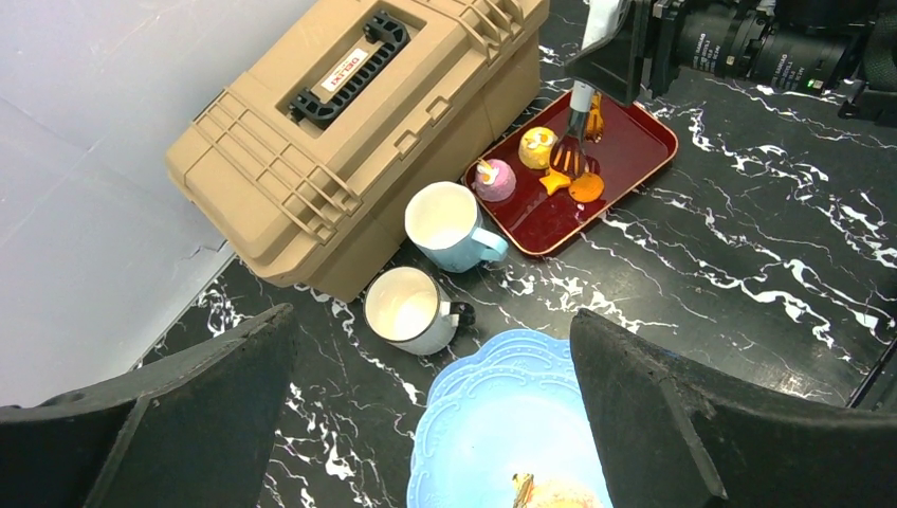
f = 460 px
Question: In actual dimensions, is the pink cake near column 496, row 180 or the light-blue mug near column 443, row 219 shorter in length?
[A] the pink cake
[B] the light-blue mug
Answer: A

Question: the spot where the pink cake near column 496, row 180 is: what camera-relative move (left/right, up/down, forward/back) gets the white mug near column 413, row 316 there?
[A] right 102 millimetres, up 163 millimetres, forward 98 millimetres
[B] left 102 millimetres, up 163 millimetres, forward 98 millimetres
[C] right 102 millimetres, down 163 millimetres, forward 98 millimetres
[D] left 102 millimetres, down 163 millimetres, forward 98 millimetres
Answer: A

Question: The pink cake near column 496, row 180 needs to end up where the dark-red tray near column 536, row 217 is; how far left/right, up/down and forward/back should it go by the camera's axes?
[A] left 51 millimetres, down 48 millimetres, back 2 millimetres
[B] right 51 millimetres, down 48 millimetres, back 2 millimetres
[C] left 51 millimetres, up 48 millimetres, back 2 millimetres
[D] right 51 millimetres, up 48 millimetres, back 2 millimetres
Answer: B

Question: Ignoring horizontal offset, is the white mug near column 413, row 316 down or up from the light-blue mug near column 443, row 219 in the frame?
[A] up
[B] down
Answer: B

